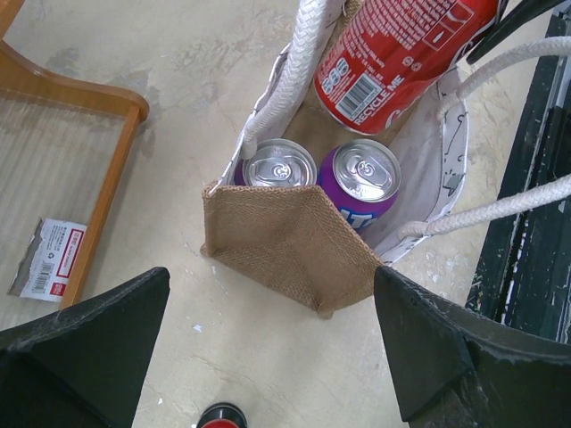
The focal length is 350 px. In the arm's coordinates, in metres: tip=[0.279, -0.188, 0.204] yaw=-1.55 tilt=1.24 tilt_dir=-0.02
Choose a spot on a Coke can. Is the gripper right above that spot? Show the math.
Coke can: pixel (393, 53)
Spot straight below the gripper: (256, 323)
Error right in the picture ≈ 0.065 m
Error up in the picture ≈ 0.121 m
Picture right, in the arm's axes = (cos(yaw), sin(yaw)) = (cos(-1.55), sin(-1.55)) = (0.021, -1.000)
Picture up, in the arm's axes = (-sin(yaw), cos(yaw)) = (1.000, 0.021)
Move = error right × picture right + error up × picture up = 0.065 × (0.021, -1.000) + 0.121 × (1.000, 0.021) = (0.122, -0.062) m
Target = tip + move = (0.279, -0.188) + (0.122, -0.062) = (0.401, -0.250) m
Distance to move = √(0.122² + (-0.062)²) = 0.137 m
Lined up (within 0.02 m)? 0.137 ≥ 0.02, so no
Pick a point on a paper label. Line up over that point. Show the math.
Paper label: pixel (49, 259)
Spot straight below the gripper: (256, 323)
Error right in the picture ≈ -0.178 m
Error up in the picture ≈ 0.048 m
Picture right, in the arm's axes = (cos(yaw), sin(yaw)) = (cos(-1.55), sin(-1.55)) = (0.021, -1.000)
Picture up, in the arm's axes = (-sin(yaw), cos(yaw)) = (1.000, 0.021)
Move = error right × picture right + error up × picture up = -0.178 × (0.021, -1.000) + 0.048 × (1.000, 0.021) = (0.044, 0.179) m
Target = tip + move = (0.279, -0.188) + (0.044, 0.179) = (0.323, -0.009) m
Distance to move = √(0.044² + 0.179²) = 0.184 m
Lined up before the move (within 0.02 m)? 0.184 ≥ 0.02, so no
